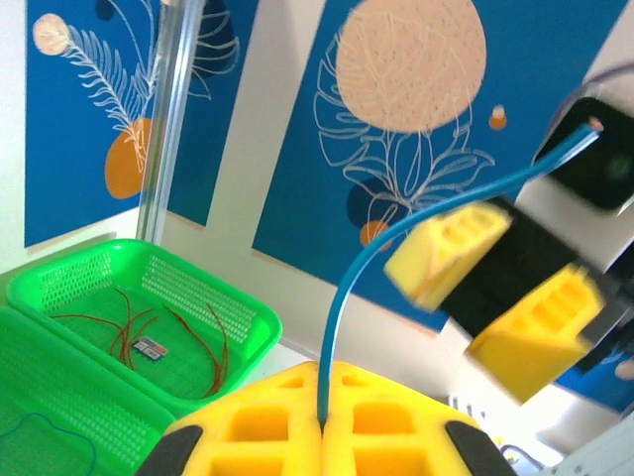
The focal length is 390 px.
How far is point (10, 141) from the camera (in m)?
0.498
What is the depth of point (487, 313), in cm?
19.5
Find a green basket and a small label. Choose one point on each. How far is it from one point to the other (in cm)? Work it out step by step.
Green basket: pixel (77, 283), depth ≈ 66.8 cm
Small label: pixel (144, 346), depth ≈ 64.9 cm
Offset across the image ≈ 16.2 cm
Depth offset = 66.8 − 64.9 = 1.9 cm
Straight-line distance = √(offset across the image² + depth offset²) = √(16.2² + 1.9²) = 16.3 cm
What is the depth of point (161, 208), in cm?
83.5
